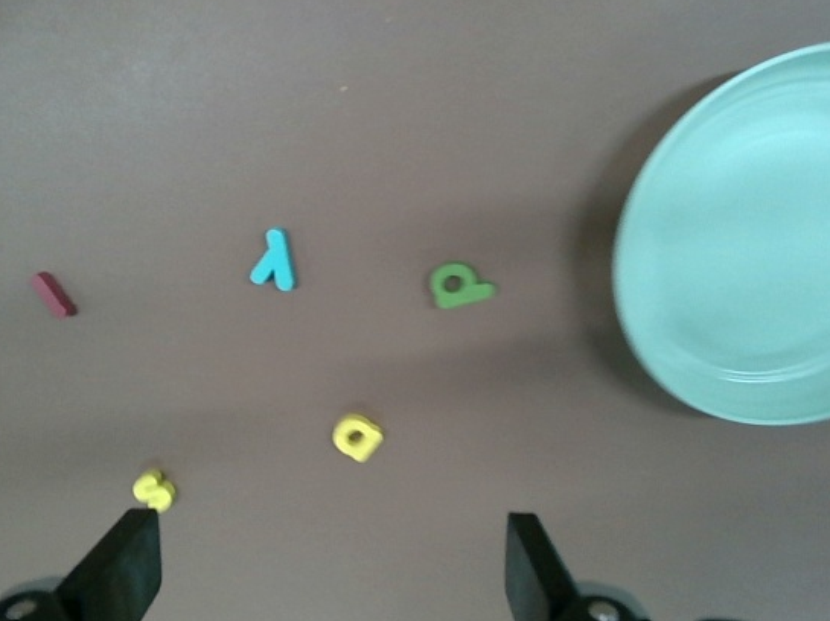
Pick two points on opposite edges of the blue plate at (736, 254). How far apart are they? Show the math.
Physical span ≈ 18.3 cm
Edge pixels: (737, 78), (737, 419)
Apparent span = 419 - 78 = 341 px
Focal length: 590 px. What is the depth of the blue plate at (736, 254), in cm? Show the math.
Distance from the camera = focal length * physical span / apparent span = 590 * 18.3 / 341 = 31.7 cm
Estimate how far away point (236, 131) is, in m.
0.313
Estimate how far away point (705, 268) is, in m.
0.324
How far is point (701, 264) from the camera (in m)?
0.324
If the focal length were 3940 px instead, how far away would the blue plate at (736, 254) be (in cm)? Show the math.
Distance from the camera = focal length * physical span / apparent span = 3940 * 18.3 / 341 = 211.4 cm
